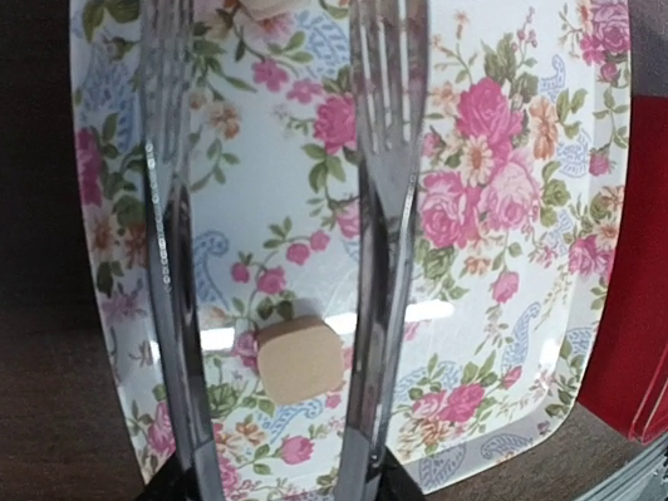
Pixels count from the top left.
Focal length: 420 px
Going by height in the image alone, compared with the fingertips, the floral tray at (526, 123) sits higher.
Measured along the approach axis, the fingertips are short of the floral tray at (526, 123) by 8.3 centimeters.
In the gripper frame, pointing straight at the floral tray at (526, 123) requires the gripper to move up.
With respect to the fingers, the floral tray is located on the right.
